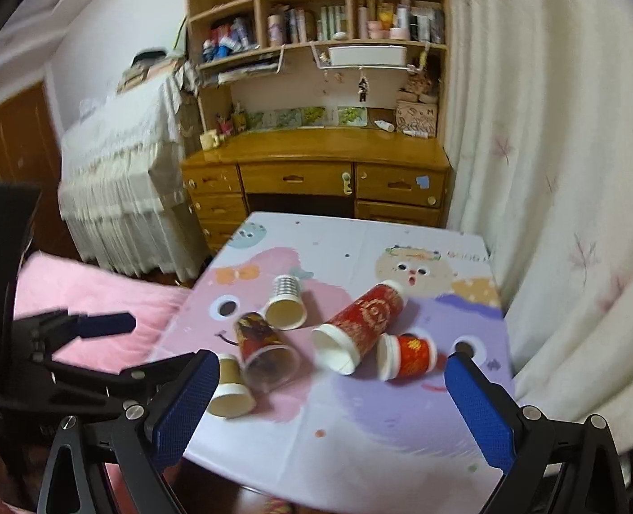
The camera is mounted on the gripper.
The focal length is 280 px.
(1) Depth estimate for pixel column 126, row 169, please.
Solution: 130.5 cm
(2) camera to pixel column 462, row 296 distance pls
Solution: 62.2 cm
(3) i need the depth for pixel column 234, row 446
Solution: 38.7 cm
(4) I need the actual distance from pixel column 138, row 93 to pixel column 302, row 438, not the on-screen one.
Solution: 180.6 cm
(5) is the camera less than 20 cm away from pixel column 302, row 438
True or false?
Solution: false
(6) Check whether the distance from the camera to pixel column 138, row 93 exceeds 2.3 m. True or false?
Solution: false
